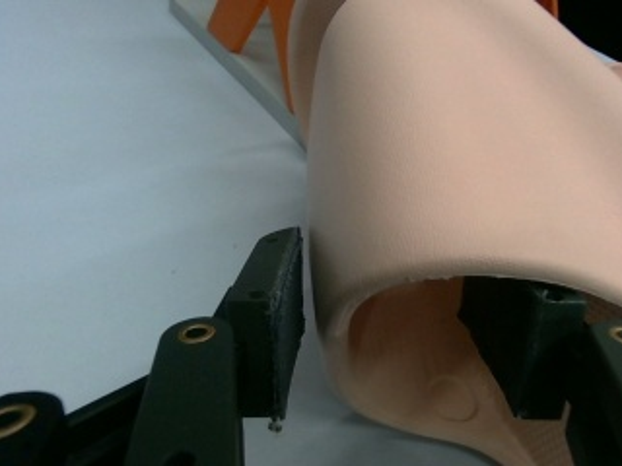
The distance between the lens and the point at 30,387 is 12.5 centimetres.
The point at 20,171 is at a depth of 18.6 centimetres.
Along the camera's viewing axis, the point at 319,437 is 12.6 centimetres out.
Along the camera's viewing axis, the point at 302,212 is 19.6 centimetres out.
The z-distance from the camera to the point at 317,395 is 13.5 centimetres.
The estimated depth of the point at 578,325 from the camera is 6.6 centimetres.
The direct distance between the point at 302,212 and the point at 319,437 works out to 10.0 centimetres.
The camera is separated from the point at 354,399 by 10.5 centimetres.
